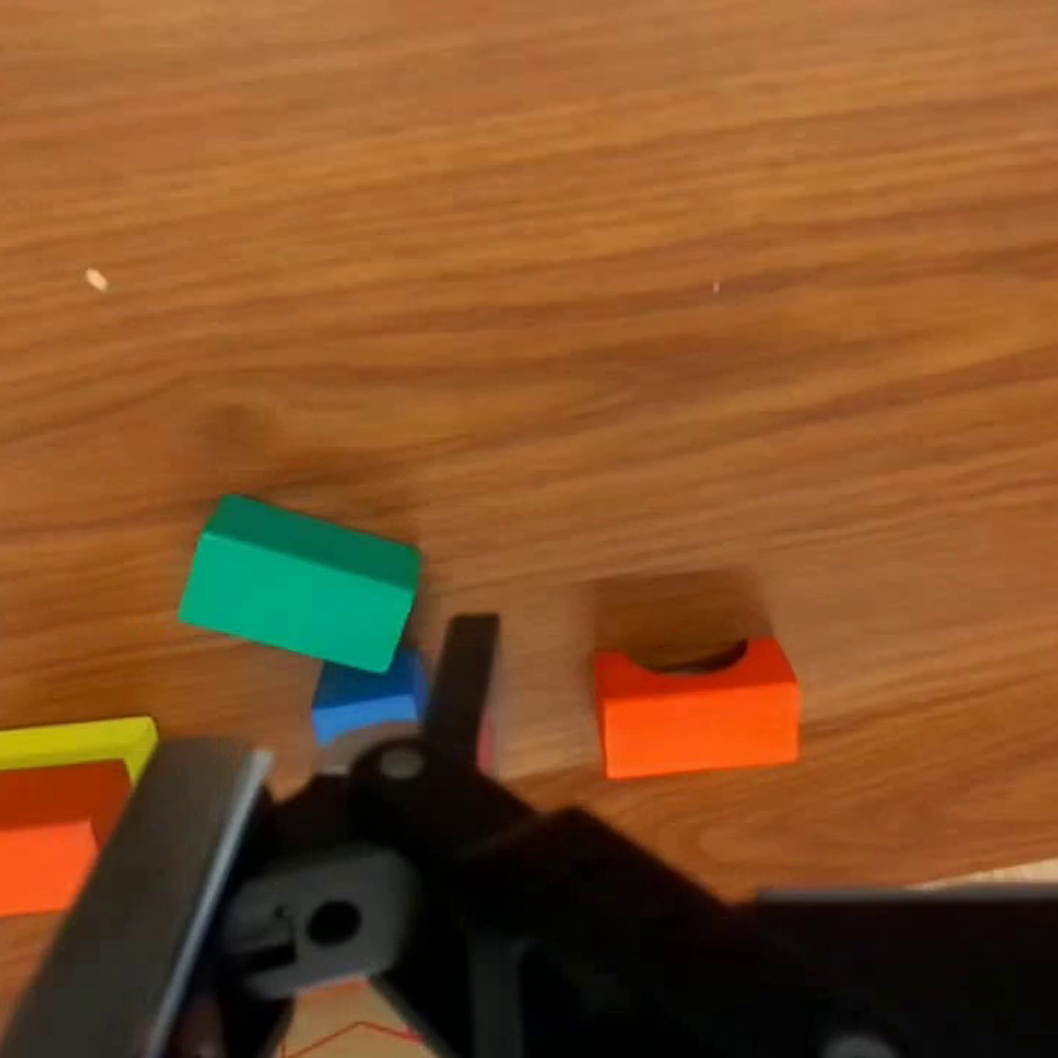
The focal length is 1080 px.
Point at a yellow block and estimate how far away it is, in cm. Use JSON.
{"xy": [105, 739], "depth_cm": 33.1}
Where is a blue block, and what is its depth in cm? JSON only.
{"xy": [365, 700], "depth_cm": 31.5}
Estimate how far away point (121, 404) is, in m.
0.30
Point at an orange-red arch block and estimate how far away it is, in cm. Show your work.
Location: (685, 722)
Edge pixels: (598, 716), (800, 697)
Size in pixels = √((800 − 598)² + (716 − 697)²) = 203 px
True size ≈ 6.2 cm
Depth = focal length × true size ÷ size in pixels = 1080 × 6.2 ÷ 203 = 33.0 cm
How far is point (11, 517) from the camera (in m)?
0.31
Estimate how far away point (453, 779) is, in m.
0.11
